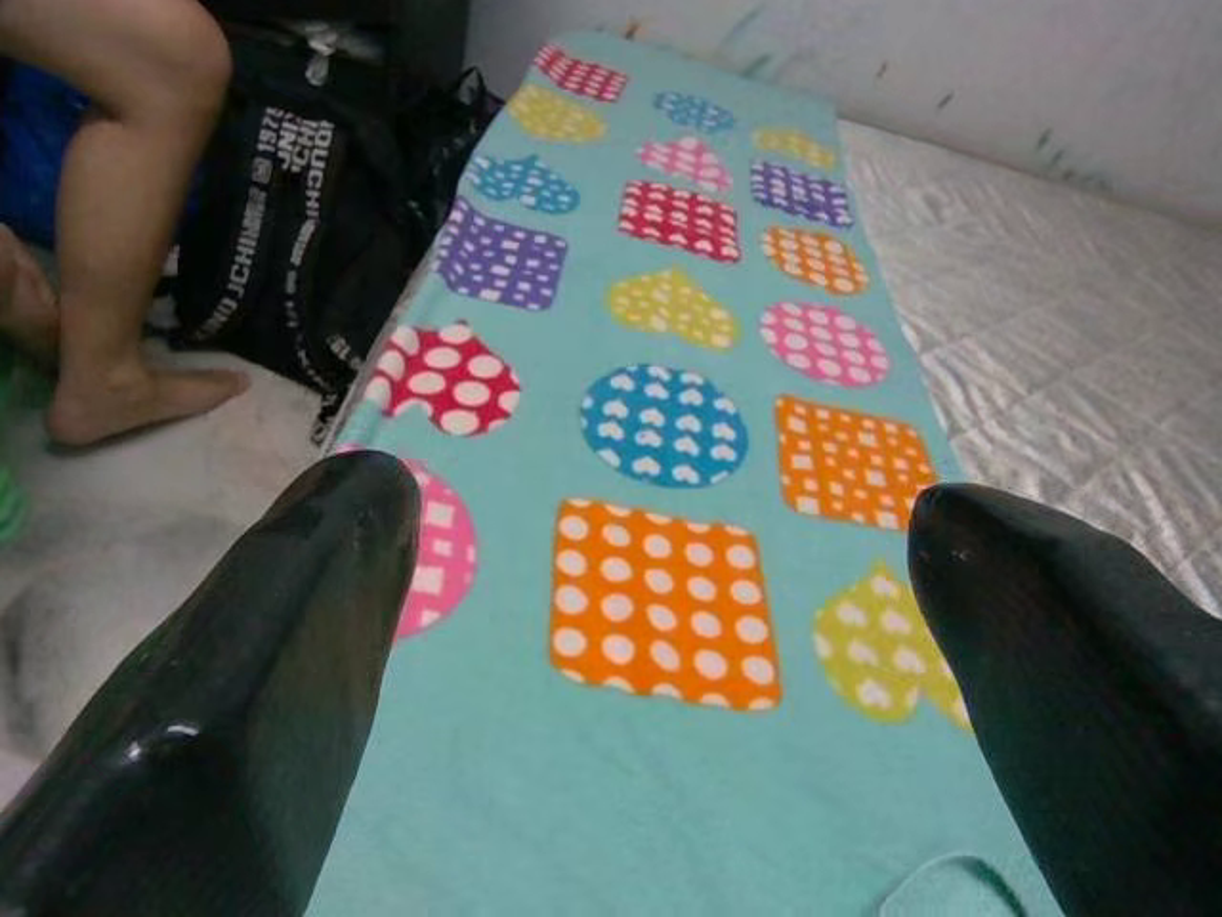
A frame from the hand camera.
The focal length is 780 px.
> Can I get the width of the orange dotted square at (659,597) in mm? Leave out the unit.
134
